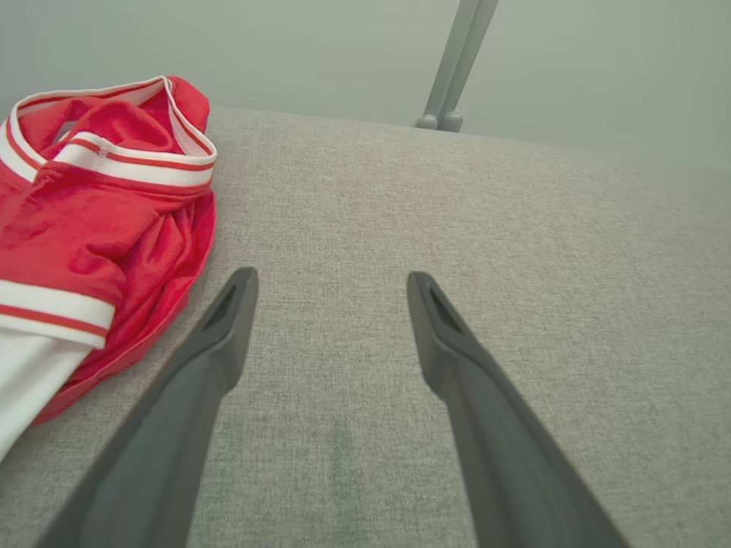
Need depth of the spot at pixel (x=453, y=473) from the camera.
16.6 centimeters
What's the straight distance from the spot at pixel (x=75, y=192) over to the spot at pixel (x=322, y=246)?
13.1 centimeters
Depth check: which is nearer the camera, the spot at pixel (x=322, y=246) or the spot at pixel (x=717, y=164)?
The spot at pixel (x=322, y=246)
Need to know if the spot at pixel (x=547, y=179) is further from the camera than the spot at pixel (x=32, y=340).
Yes
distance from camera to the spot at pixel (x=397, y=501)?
15.5 centimeters
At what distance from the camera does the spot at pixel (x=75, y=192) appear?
14.8 centimeters
